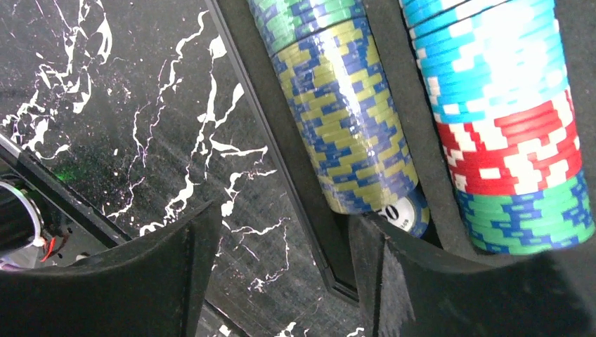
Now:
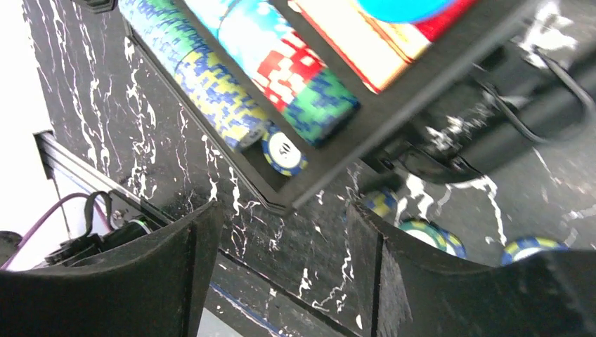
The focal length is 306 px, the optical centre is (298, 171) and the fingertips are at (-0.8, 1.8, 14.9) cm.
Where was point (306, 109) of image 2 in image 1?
[548, 216]
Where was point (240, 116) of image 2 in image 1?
[391, 171]
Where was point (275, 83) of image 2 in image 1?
[521, 157]
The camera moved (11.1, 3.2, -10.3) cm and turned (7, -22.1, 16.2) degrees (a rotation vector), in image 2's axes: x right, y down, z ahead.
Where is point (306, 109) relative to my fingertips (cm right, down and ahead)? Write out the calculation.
Match in image 1: (548, 216)
Lens distortion: small
With the camera's turn undone = (548, 216) rotated by (-7, 22.1, -16.2) degrees = (878, 153)
Shift in x = 878 − 306 = 572 px
Pixels from centre = 878 − 298 = 580 px
Depth = (focal length × move right − pixels from centre × move ahead) ÷ shift = (306 × 11.1 − 580 × (-10.3)) ÷ 572 = (3396.6 − (-5974)) ÷ 572 = 9370.6 ÷ 572 = 16.4 cm
Right of the camera = (x − centre x) × depth ÷ focal length = (306 − 298) × 16.4 ÷ 306 = 0.4 cm
Down from the camera = (y − centre y) × depth ÷ focal length = (109 − 171) × 16.4 ÷ 306 = -3.3 cm
From the fingertips = (right, down, depth) − fingertips = (0.4, -3.3, 16.4) − (-0.8, 1.8, 14.9) = (1.2, -5.1, 1.5) cm
Between the fingers? no
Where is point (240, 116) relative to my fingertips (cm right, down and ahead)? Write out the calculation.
Match in image 1: (391, 171)
Lens distortion: small
With the camera's turn undone = (391, 171) rotated by (-7, 22.1, -16.2) degrees = (545, 161)
Shift in x = 545 − 240 = 305 px
Pixels from centre = 545 − 298 = 247 px
Depth = (focal length × move right − pixels from centre × move ahead) ÷ shift = (306 × 11.1 − 247 × (-10.3)) ÷ 305 = (3396.6 − (-2544.1)) ÷ 305 = 5940.7 ÷ 305 = 19.5 cm
Right of the camera = (x − centre x) × depth ÷ focal length = (240 − 298) × 19.5 ÷ 306 = -3.7 cm
Down from the camera = (y − centre y) × depth ÷ focal length = (116 − 171) × 19.5 ÷ 306 = -3.5 cm
From the fingertips = (right, down, depth) − fingertips = (-3.7, -3.5, 19.5) − (-0.8, 1.8, 14.9) = (-2.9, -5.3, 4.6) cm
Between the fingers? no
